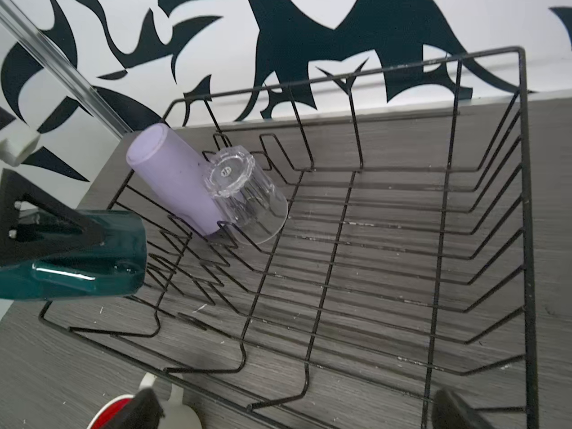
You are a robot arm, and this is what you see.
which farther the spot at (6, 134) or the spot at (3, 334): The spot at (3, 334)
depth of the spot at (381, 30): 42 centimetres
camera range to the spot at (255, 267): 40 centimetres
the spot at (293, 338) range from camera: 32 centimetres
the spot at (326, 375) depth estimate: 29 centimetres
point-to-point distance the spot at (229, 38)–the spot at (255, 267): 36 centimetres
